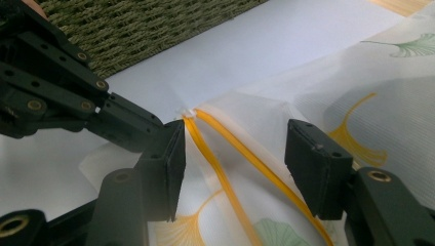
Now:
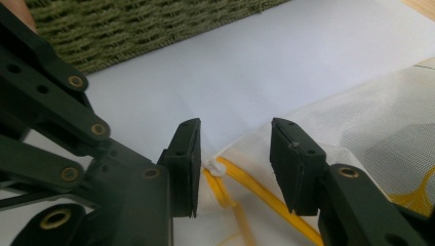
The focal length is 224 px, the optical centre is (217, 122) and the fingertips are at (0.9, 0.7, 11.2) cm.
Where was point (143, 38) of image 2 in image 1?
[134, 49]
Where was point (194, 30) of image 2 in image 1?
[177, 39]
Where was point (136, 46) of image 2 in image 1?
[129, 57]
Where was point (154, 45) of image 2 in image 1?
[144, 55]
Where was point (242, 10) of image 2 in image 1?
[216, 18]
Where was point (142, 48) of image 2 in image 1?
[134, 58]
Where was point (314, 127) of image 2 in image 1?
[274, 94]
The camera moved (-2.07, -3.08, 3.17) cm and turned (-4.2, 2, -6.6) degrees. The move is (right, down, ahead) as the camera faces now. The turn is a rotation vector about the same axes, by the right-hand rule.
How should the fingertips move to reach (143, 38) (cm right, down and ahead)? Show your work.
Same point in image 1: (134, 49)
Lens distortion: small
Without the rotation = (134, 49) rotated by (4.2, -2, 6.6) degrees = (133, 19)
Disparity in y = 19 - 38 = -19 px
Pixels from centre = 19 - 122 = -103 px
Depth = (focal length * move down - pixels from centre * move ahead) / disparity = (224 * (-3.08) - (-103) * 3.17) / (-19) = (-689.92 - (-326.51)) / (-19) = -363.41 / (-19) = 19.1 cm
Right of the camera ~ -6.4 cm
Down from the camera ~ -7.3 cm
Offset = (right, down, depth) - fingertips = (-6.4, -7.3, 19.1) - (0.9, 0.7, 11.2) = (-7.3, -8.0, 7.9) cm
Between the fingers? no
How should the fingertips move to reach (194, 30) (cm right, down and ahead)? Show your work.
Same point in image 1: (177, 39)
Lens distortion: small
Without the rotation = (177, 39) rotated by (4.2, -2, 6.6) degrees = (179, 14)
Disparity in y = 14 - 30 = -16 px
Pixels from centre = 14 - 122 = -108 px
Depth = (focal length * move down - pixels from centre * move ahead) / disparity = (224 * (-3.08) - (-108) * 3.17) / (-16) = (-689.92 - (-342.36)) / (-16) = -347.56 / (-16) = 21.7 cm
Right of the camera ~ -2.2 cm
Down from the camera ~ -9.1 cm
Offset = (right, down, depth) - fingertips = (-2.2, -9.1, 21.7) - (0.9, 0.7, 11.2) = (-3.1, -9.8, 10.5) cm
Between the fingers? no
